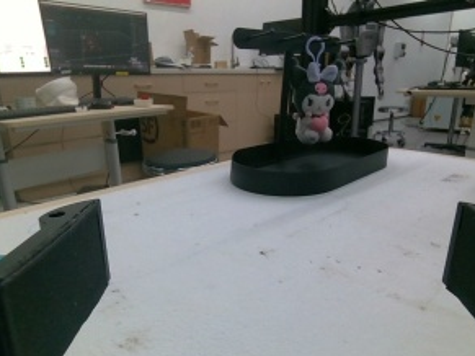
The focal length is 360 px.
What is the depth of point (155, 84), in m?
2.670
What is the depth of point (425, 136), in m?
4.031
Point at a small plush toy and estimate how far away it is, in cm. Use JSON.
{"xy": [310, 80], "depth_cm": 52.2}
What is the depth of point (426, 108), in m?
4.496
